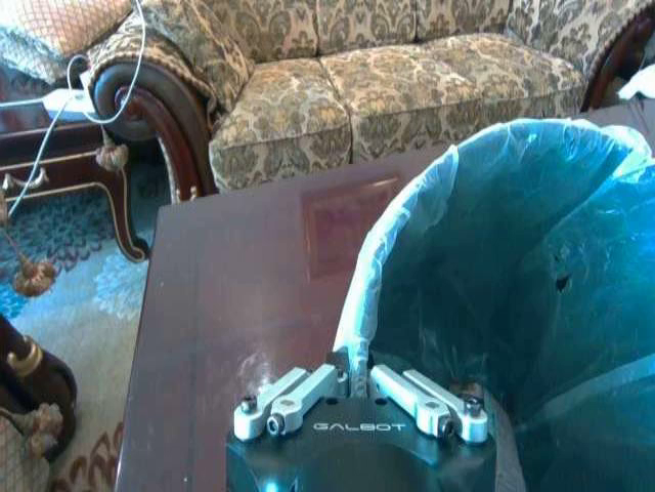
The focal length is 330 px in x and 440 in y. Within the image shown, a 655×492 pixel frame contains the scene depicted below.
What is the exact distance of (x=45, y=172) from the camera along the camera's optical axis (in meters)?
1.188

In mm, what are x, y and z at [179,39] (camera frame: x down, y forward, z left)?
(-539, 1153, 528)

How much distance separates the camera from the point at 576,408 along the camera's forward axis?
27.3 cm

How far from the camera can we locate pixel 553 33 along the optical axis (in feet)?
5.099

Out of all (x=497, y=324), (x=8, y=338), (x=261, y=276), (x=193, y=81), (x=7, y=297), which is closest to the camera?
(x=497, y=324)

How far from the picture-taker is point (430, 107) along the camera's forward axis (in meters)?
1.266

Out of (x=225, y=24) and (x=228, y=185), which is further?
(x=225, y=24)

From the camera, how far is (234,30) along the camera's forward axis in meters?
1.501

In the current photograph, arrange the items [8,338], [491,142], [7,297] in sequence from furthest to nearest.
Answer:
[7,297]
[8,338]
[491,142]

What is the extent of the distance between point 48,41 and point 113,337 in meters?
0.847

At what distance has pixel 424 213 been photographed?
9.83 inches

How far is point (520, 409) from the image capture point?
0.324m

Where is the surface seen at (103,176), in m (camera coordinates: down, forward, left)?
(-0.194, 1.232, 0.848)

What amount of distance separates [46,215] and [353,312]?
79.94 inches

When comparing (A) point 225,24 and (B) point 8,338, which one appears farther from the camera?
(A) point 225,24

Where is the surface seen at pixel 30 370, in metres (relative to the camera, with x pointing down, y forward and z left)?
(0.241, 0.850, 0.777)

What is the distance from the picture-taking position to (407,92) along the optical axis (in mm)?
1284

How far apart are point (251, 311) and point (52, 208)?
167.1 centimetres

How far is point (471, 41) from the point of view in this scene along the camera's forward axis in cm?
166.3

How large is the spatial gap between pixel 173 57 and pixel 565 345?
123.7cm

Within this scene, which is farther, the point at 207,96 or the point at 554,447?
the point at 207,96

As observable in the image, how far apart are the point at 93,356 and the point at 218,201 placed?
0.769 metres

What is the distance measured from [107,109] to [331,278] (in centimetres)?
90.7
